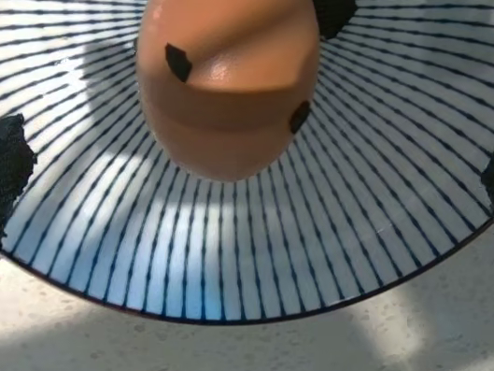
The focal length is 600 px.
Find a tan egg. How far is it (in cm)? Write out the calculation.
Position in the image: (229, 26)
Opposite edges: (138, 41), (317, 70)
Span in the image = sqrt((317 - 138)^2 + (70 - 41)^2) = 181 px
Physical span: about 4.1 cm
Distance = focal length * physical span / span in the image = 600 * 4.1 / 181 = 13.6 cm
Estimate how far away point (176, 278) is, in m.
0.191
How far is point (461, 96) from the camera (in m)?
0.172
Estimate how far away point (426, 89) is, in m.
0.174
